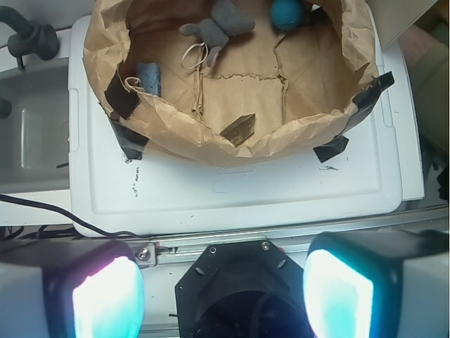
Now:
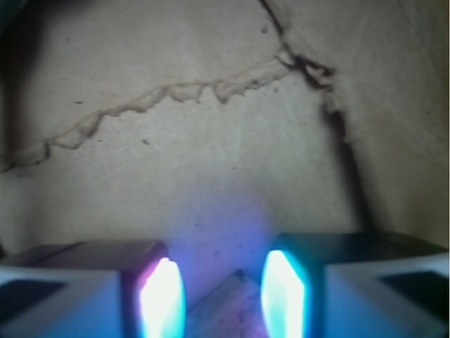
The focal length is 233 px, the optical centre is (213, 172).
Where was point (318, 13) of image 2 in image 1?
[290, 66]
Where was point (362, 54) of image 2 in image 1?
[298, 78]
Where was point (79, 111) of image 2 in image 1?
[229, 72]
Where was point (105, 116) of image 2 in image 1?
[234, 75]
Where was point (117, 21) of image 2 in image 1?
[243, 56]
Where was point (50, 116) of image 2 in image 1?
[223, 71]
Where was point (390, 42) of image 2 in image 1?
[309, 77]
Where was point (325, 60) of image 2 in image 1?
[287, 77]
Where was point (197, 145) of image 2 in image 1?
[251, 86]
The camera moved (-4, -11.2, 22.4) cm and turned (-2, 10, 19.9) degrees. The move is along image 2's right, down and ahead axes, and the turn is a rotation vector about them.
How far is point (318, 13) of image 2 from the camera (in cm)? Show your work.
Match in image 1: (290, 66)
Lens distortion: too large to triangulate
Estimated depth ~ 6.9 cm
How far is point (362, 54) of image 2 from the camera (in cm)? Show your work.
Match in image 1: (298, 78)
Lens distortion: too large to triangulate
Estimated depth ~ 7.0 cm
